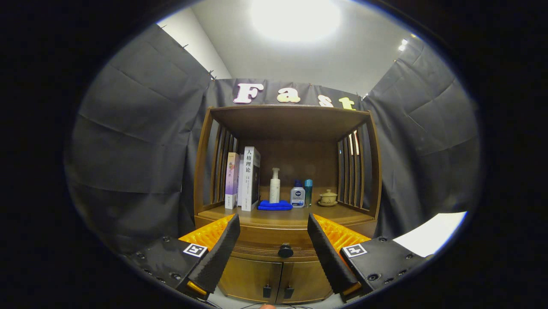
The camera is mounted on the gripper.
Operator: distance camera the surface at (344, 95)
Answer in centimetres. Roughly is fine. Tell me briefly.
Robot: The surface at (344, 95) has a depth from the camera of 140 cm.
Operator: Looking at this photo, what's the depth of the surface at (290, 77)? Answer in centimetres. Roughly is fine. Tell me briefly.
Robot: Seen from the camera, the surface at (290, 77) lies at a depth of 195 cm.
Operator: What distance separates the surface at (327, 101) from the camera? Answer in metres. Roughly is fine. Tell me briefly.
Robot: The surface at (327, 101) lies at roughly 1.30 m from the camera.
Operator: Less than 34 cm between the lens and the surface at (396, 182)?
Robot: no
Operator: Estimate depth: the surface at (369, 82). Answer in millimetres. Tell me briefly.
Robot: The z-distance from the camera to the surface at (369, 82) is 1656 mm.
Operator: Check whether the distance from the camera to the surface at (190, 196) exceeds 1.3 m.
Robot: no
